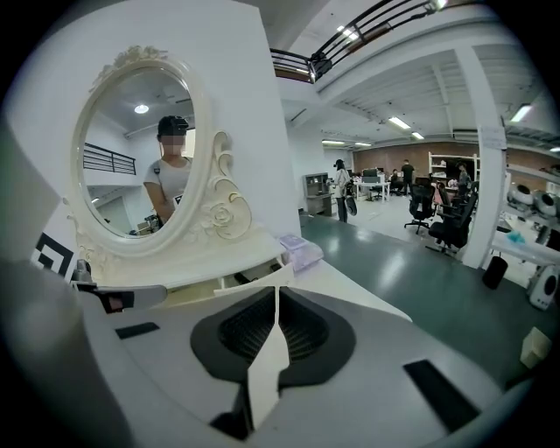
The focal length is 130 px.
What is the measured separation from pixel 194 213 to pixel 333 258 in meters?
1.77

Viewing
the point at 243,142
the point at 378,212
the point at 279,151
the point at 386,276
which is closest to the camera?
the point at 243,142

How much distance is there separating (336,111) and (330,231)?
8.854 feet

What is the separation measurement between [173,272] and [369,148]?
623.6 centimetres

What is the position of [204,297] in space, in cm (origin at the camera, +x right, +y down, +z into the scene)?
(-20.2, 20.3, 30.6)

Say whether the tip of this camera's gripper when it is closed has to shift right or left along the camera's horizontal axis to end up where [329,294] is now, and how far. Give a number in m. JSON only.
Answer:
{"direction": "right", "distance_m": 0.121}

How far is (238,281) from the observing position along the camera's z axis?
12.19 inches

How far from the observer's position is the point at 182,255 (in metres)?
0.34

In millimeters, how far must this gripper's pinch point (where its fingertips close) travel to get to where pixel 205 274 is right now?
227

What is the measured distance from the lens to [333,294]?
26.3 cm

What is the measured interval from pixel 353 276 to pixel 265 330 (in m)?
1.61

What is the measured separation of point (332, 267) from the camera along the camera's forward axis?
34.8 cm

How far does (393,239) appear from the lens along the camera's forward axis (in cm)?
176.0

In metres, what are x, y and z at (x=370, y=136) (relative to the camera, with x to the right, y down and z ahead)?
(3.261, -3.074, 3.638)

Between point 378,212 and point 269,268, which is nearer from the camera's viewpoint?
point 269,268

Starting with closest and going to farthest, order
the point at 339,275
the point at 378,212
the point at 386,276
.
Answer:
1. the point at 339,275
2. the point at 386,276
3. the point at 378,212

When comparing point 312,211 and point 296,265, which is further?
point 312,211

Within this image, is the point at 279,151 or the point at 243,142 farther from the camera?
the point at 279,151

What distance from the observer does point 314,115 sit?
100.24 inches

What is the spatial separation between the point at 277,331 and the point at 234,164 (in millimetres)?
417

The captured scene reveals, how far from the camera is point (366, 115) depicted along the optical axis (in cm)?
239.2

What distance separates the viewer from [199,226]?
1.118 feet

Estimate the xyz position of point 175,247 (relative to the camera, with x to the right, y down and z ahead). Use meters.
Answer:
(-0.298, 0.071, 0.323)

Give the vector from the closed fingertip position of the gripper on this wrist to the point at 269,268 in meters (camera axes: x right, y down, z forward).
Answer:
(-0.018, 0.068, 0.234)

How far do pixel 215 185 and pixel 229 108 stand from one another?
24.2 centimetres

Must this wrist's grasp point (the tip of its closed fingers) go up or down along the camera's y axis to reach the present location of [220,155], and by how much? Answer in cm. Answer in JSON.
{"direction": "up", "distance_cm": 23.1}

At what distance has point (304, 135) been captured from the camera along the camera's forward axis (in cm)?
335.5
